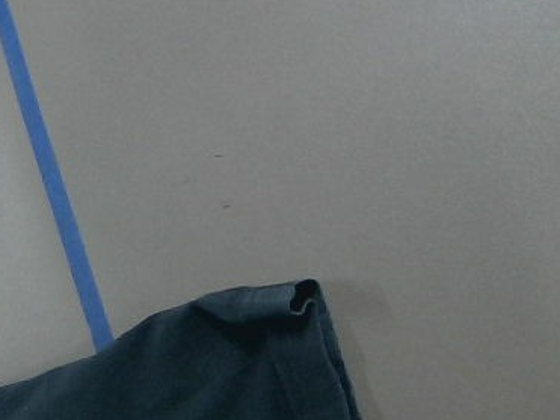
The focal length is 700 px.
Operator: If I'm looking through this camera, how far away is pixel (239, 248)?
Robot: Pixel (239, 248) sits about 28.0 cm away.
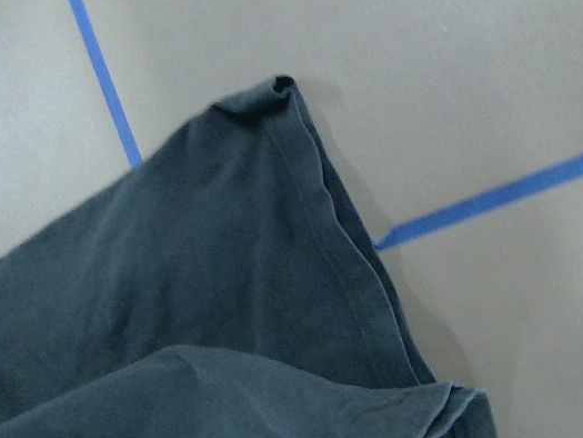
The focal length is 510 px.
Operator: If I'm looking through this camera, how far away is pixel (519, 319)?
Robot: Pixel (519, 319) sits about 25.4 cm away.
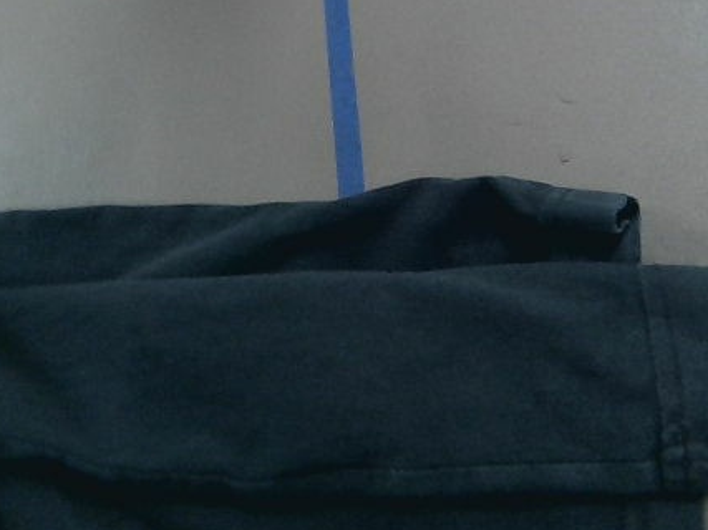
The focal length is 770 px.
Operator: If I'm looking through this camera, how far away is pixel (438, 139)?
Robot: Pixel (438, 139) sits about 26.3 cm away.
